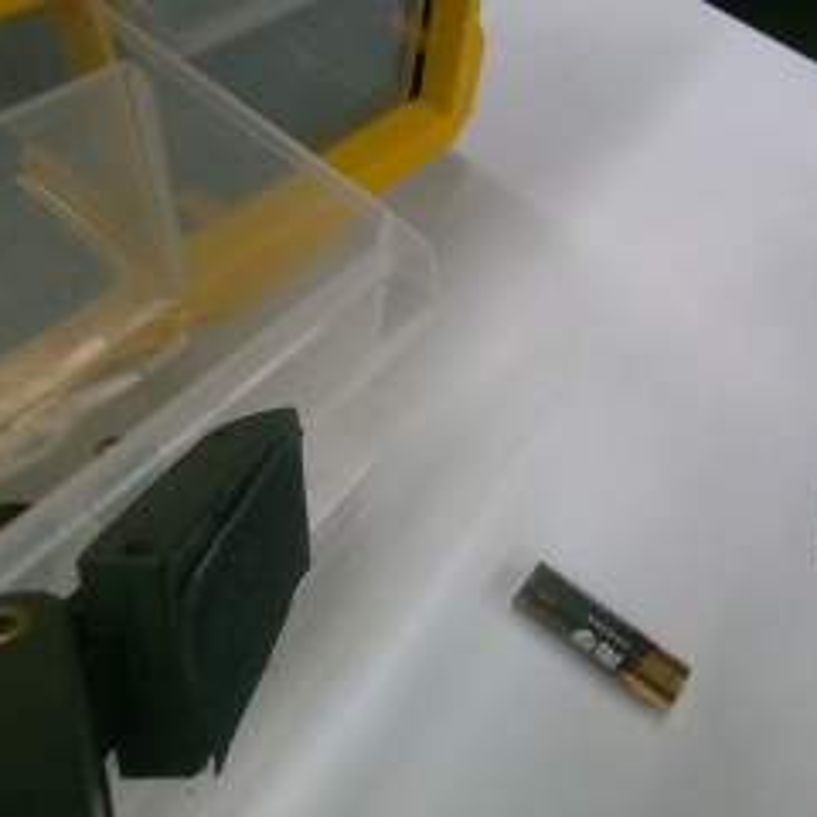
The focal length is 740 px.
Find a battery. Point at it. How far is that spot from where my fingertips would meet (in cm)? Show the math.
Where the fingertips would meet: at (556, 458), depth ≈ 11.4 cm
Battery: at (556, 604), depth ≈ 19.5 cm
Ahead = object depth − fingertip depth = 19.5 − 11.4 = 8.1 cm
Right of the fingertips ≈ 0.7 cm
Down from the fingertips ≈ 4.4 cm
Straight-line distance = √(ahead² + right² + down²) = √(8.1² + 0.7² + 4.4²) = 9.2 cm
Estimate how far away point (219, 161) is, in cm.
14.9
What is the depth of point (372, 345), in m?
0.13
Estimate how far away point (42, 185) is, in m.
0.14
